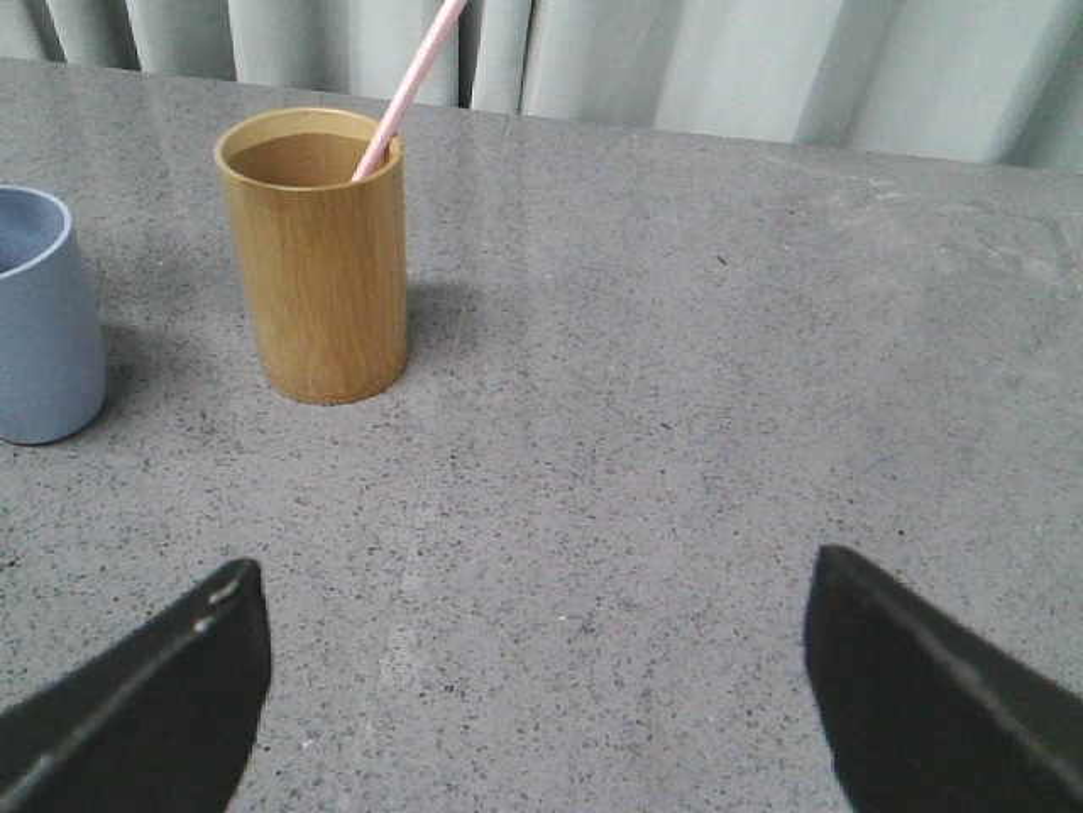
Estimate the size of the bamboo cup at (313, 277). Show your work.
True size ≈ 14.5 cm
Edges: (307, 108), (318, 402)
Size in pixels = √((318 − 307)² + (402 − 108)²) = 294 px
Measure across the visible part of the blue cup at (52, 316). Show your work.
True size ≈ 11.4 cm
Edges: (52, 197), (52, 441)
Size in pixels = 441 − 197 = 244 px
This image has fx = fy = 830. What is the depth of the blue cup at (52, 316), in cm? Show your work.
Distance from the camera = focal length × true size / size in pixels = 830 × 11.4 / 244 = 38.8 cm
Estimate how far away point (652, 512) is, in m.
0.404
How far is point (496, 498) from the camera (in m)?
0.402
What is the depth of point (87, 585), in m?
0.352
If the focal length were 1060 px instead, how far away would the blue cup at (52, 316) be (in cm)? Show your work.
Distance from the camera = focal length × true size / size in pixels = 1060 × 11.4 / 244 = 49.5 cm
